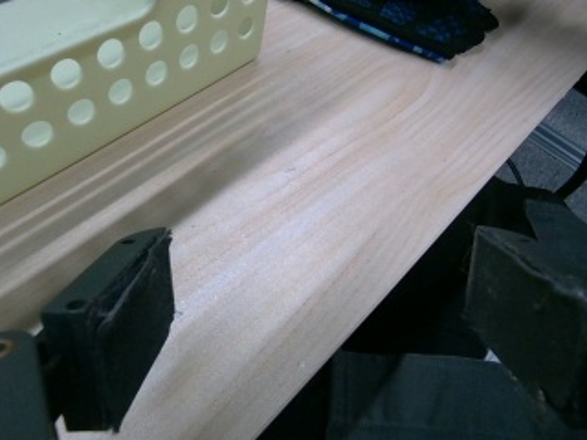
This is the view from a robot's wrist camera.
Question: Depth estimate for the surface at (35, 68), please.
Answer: Roughly 4.3 inches

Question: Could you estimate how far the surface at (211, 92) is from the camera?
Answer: Roughly 6.8 inches

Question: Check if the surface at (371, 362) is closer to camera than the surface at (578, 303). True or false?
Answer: False

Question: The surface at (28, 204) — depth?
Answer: Roughly 5.2 inches

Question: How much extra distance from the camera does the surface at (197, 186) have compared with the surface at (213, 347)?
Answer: Roughly 1.1 inches

